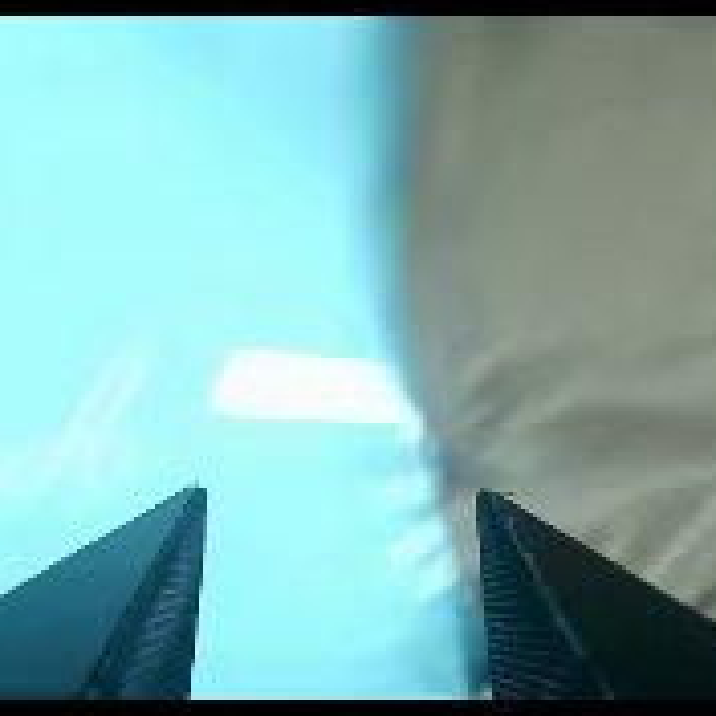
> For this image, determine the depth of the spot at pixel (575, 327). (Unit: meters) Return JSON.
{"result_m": 0.264}
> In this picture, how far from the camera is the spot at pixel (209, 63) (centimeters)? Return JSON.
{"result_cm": 18.2}
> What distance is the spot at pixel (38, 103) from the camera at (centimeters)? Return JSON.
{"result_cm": 17.4}
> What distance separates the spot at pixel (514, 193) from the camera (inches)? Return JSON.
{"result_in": 9.0}
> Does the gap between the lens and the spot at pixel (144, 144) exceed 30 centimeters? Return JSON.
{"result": false}
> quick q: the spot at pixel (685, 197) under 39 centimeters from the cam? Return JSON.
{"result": true}
